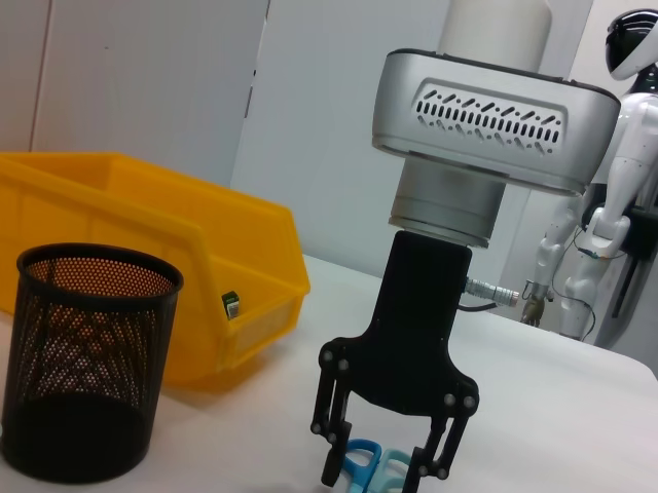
Q: Tell which is farther away: the spot at pixel (255,201) or the spot at pixel (135,429). Return JSON.
A: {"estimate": "spot at pixel (255,201)"}
Q: Give the depth of the scissors at pixel (362,460) relative to the camera. Use cm. Return JSON.
A: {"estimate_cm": 40.7}
Q: Depth to the spot at pixel (353,120), please. Use cm. Return JSON.
A: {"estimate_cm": 85.4}
Q: Please report the distance between the lens and the spot at pixel (185,66). Use cm. Return JSON.
A: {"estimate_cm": 71.2}
Q: How far back from the spot at pixel (236,169) is the spot at pixel (601,27) along the optical axis in cm? Return JSON.
A: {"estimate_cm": 140.1}
Q: How far away does the spot at pixel (624,449) sit from the point where this was shot in cm? Return JSON.
A: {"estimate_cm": 52.4}
Q: Tell me the distance between the spot at pixel (255,201) and the scissors at pixel (362,460). Use cm. Return JSON.
A: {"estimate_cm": 23.2}
Q: need distance the spot at pixel (624,449) to the spot at pixel (601,27)
Use cm. Return JSON.
A: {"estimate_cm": 218.4}
